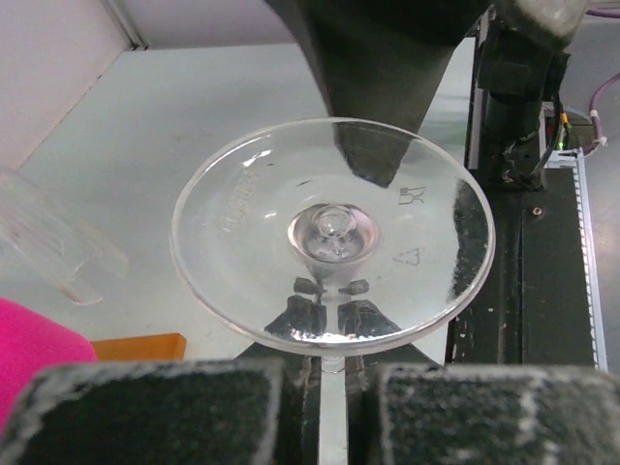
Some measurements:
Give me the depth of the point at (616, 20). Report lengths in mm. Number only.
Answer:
598
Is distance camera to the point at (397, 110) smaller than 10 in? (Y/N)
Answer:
Y
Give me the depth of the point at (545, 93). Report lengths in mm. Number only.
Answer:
415
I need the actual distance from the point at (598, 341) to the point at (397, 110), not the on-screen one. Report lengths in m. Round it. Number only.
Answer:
0.31
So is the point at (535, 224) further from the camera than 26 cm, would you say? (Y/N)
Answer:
Y
